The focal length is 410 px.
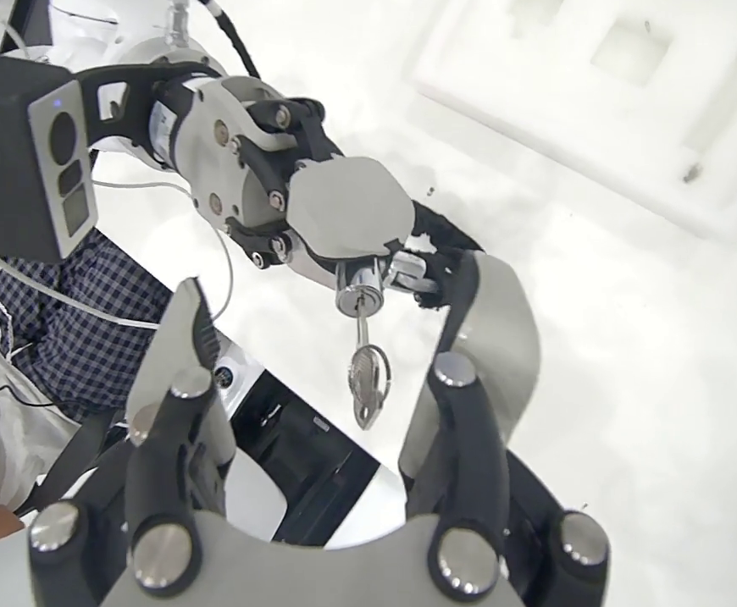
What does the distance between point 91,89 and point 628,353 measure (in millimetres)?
469

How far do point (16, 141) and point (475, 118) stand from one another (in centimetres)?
38.4

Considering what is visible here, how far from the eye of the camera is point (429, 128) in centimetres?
42.3

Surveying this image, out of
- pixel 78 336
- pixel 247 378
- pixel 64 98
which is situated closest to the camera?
pixel 64 98

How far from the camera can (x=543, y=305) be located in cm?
41.8

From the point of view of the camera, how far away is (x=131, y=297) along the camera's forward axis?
0.67m

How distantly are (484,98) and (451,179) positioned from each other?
8.4 cm

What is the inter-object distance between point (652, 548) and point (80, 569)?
526 millimetres

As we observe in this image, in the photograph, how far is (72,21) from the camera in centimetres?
21.3

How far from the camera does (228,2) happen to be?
463 millimetres

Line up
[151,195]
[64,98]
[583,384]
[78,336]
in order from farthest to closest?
[78,336] → [151,195] → [583,384] → [64,98]

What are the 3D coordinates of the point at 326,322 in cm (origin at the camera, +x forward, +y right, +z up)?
(48.7, -5.3, -2.2)

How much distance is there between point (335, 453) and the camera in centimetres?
88.5

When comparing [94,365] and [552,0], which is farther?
[94,365]

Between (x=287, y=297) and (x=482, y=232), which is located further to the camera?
(x=287, y=297)

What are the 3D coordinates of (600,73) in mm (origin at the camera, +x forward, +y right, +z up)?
(348, 204, 202)

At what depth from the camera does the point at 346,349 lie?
485 mm

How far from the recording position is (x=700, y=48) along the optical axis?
0.32m

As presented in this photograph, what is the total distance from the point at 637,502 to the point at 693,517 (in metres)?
0.05

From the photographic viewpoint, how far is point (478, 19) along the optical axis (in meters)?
0.36

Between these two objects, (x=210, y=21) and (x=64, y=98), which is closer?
(x=64, y=98)

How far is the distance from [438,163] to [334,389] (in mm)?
287

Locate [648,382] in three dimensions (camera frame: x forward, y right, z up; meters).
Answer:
(0.400, 0.266, -0.075)
